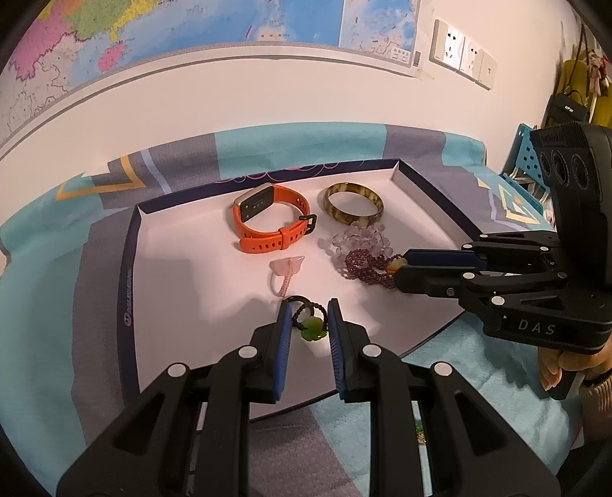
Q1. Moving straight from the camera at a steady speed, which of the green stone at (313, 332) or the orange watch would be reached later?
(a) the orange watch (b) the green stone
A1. a

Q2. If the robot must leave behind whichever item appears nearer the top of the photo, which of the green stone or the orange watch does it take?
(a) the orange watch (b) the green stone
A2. b

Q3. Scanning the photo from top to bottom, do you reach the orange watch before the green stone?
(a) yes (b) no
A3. a

